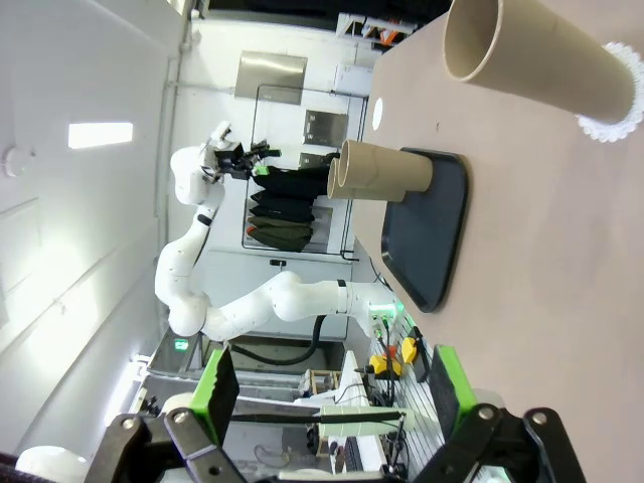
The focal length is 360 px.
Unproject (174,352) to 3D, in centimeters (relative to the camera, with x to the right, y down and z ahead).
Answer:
(-193.9, 129.3, 433.1)

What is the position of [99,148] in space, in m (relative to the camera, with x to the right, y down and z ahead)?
(-1.790, -0.827, 2.432)

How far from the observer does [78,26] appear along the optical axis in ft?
5.682

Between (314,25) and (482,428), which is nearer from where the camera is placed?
(482,428)

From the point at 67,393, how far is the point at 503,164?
3009mm

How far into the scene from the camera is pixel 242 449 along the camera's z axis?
412.7 cm

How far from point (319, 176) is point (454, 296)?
149.70 inches

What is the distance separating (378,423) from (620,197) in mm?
784

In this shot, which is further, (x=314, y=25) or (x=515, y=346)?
(x=314, y=25)

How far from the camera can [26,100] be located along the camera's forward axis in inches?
56.51

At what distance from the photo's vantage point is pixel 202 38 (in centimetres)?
369.9

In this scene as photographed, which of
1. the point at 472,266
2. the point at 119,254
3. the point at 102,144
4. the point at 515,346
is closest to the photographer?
the point at 515,346

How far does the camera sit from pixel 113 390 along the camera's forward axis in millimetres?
2928

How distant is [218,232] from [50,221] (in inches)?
100.85

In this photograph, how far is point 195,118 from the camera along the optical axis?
3975 mm

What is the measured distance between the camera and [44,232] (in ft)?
6.017

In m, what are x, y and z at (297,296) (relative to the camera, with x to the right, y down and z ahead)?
(-0.079, 0.127, 1.056)

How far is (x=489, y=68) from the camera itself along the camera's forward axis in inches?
7.78

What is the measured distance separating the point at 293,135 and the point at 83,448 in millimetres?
3917

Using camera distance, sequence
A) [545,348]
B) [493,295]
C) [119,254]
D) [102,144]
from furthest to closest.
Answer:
[119,254]
[102,144]
[493,295]
[545,348]

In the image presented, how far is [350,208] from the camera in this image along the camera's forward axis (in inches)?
178.78

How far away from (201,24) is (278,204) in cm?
246.8

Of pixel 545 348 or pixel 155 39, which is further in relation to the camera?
pixel 155 39
